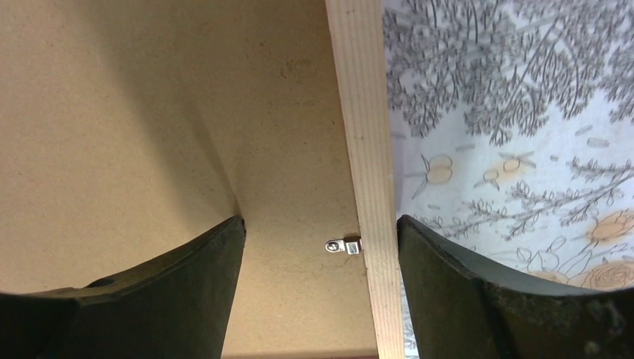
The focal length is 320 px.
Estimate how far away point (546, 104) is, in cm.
12.2
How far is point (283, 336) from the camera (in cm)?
20.0
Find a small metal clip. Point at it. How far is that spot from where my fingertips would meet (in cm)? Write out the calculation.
Where the fingertips would meet: at (318, 223), depth ~ 14.9 cm
Small metal clip: at (348, 244), depth ~ 15.8 cm
Ahead = object depth - fingertip depth = 15.8 - 14.9 = 0.9 cm
Right of the fingertips ~ 1.5 cm
Down from the fingertips ~ 1.2 cm
Total distance = sqrt(ahead**2 + right**2 + down**2) = sqrt(0.9**2 + 1.5**2 + 1.2**2) = 2.1 cm
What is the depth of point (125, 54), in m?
0.11
